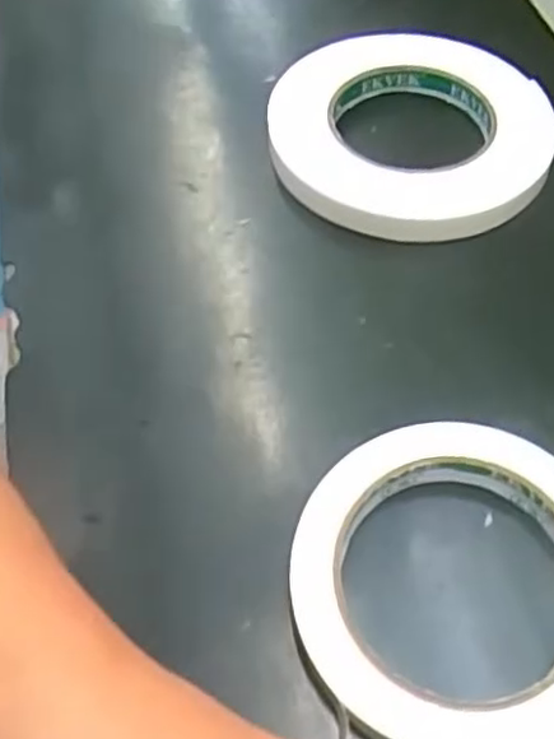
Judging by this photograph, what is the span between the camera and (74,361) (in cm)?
32.4

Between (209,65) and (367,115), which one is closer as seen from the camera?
(367,115)

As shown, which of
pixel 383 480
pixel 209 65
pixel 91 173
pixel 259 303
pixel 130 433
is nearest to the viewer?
pixel 383 480

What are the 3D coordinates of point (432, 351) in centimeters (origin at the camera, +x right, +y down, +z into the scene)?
(6.2, -0.8, 31.8)

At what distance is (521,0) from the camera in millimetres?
428

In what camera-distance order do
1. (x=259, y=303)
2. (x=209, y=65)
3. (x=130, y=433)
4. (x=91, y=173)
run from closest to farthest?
(x=130, y=433)
(x=259, y=303)
(x=91, y=173)
(x=209, y=65)

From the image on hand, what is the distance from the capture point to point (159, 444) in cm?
30.4

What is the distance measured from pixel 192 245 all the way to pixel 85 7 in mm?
222

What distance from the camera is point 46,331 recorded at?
333 mm

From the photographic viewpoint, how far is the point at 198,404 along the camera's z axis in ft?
1.030

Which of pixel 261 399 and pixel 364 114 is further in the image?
pixel 364 114

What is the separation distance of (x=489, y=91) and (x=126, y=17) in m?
0.232

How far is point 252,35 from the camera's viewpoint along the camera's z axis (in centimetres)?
48.9

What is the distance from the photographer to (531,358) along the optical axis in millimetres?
317

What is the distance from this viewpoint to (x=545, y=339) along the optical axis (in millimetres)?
322

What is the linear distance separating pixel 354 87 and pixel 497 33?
0.102 m

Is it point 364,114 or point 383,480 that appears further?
point 364,114

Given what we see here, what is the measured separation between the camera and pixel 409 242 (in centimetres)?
35.0

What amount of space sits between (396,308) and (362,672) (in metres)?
0.148

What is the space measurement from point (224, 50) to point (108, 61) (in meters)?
0.069

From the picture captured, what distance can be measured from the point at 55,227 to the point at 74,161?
45 mm

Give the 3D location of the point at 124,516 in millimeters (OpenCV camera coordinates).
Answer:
(-53, 51, 289)

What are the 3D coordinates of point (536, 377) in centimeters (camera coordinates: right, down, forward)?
(10.3, 0.3, 31.2)
